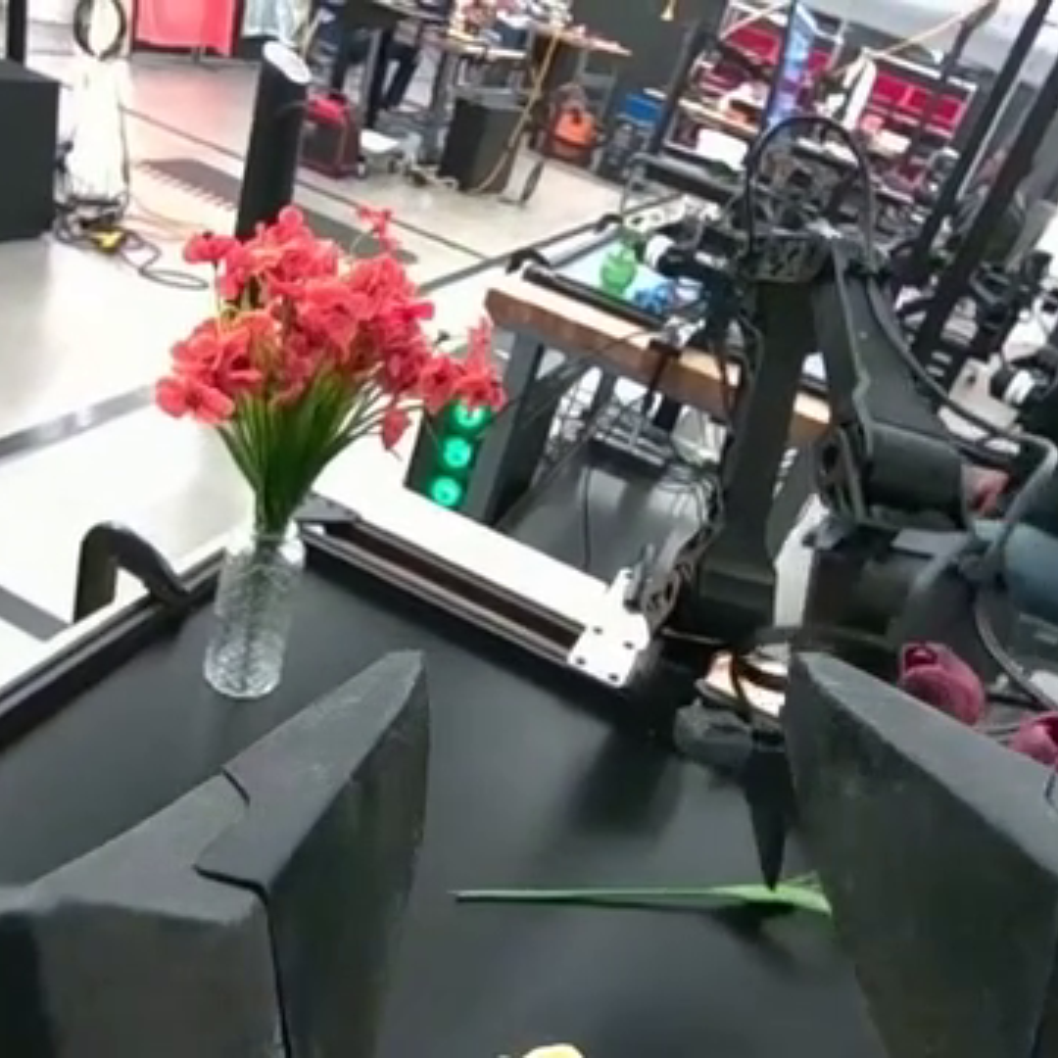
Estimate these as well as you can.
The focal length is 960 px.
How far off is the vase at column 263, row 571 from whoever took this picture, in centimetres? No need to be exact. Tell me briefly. The vase at column 263, row 571 sits 64 centimetres from the camera.
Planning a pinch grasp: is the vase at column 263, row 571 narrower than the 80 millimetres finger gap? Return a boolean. true
